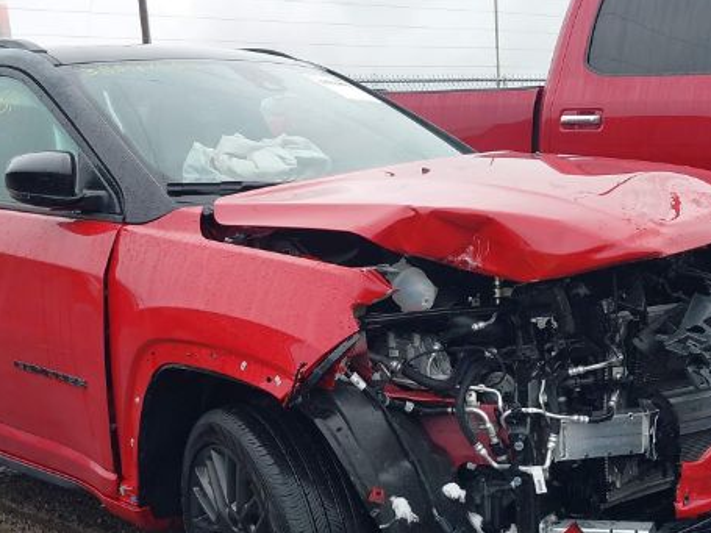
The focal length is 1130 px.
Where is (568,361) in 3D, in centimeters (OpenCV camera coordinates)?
(50, 22, 265)

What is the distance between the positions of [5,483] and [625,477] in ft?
10.6

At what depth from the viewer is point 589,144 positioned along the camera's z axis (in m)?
5.69

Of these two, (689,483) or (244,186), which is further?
(244,186)

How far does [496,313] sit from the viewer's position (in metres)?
2.75

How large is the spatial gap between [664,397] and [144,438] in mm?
1482

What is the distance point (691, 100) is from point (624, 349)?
9.85 feet

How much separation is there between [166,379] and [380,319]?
0.79 m

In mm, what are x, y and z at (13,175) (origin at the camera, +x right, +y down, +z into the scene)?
(-980, -258, 3284)

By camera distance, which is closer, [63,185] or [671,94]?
[63,185]

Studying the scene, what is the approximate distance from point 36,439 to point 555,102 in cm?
330

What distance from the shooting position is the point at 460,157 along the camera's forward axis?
377cm

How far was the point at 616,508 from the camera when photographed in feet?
8.50

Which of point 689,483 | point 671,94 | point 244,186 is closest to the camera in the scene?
point 689,483

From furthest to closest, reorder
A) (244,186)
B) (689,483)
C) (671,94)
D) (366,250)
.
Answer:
(671,94), (244,186), (366,250), (689,483)

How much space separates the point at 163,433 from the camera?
327cm

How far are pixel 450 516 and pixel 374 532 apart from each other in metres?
0.29

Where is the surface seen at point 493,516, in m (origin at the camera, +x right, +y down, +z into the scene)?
(0.33, 0.59, 2.64)

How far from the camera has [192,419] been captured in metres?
3.33

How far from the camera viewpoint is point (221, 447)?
9.92ft

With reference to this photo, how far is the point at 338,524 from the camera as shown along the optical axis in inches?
109

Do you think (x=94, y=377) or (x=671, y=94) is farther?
(x=671, y=94)

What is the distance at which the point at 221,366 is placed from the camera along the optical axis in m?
2.89
